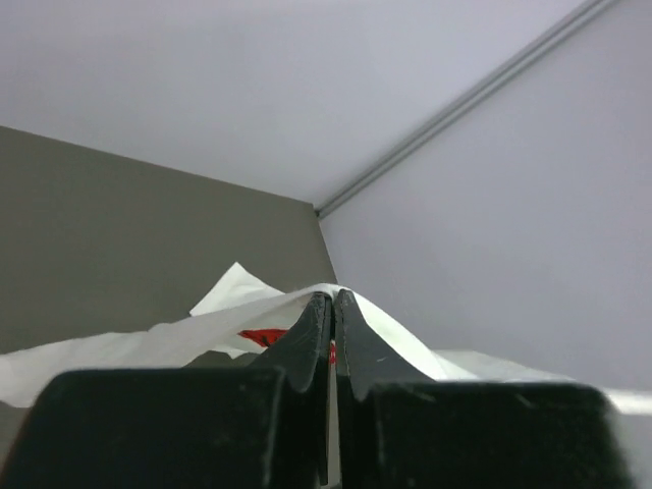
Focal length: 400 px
Input: what is distance of the spot at (x=72, y=69) to the camera
(in metres) Digits only.
Output: 0.61
Input: I wonder if the spot at (x=166, y=88) is further away from the camera than the spot at (x=85, y=31).
Output: Yep.
Input: Give me the range from the camera to the spot at (x=455, y=292). (in metres) Digits only.
Output: 0.94
Input: Calculate the distance from the spot at (x=419, y=224) to the spot at (x=166, y=88). (in metres) Digits only.
Output: 0.65
Input: Of the two, the spot at (x=562, y=86) and the spot at (x=419, y=224), which is closest to the camera?
Output: spot at (x=562, y=86)
